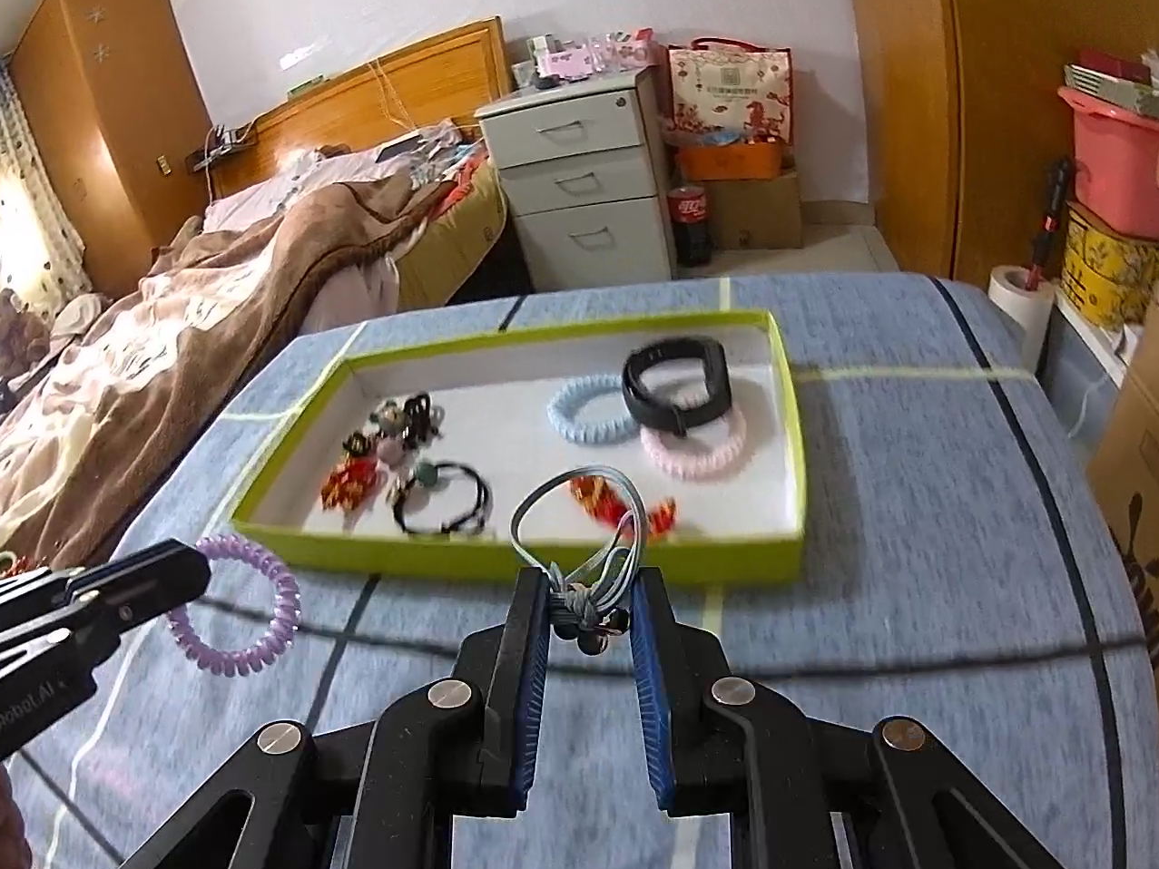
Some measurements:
Prompt: Would making a life-size cutout of the black wristband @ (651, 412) as large as the cardboard box @ (751, 215) really is require scaling it up?
A. no B. yes
Response: B.

Prompt: In the sentence 'the cardboard box @ (751, 215) is ___ than the black wristband', which word makes the sentence true, bigger or smaller?
A. bigger B. smaller
Response: A.

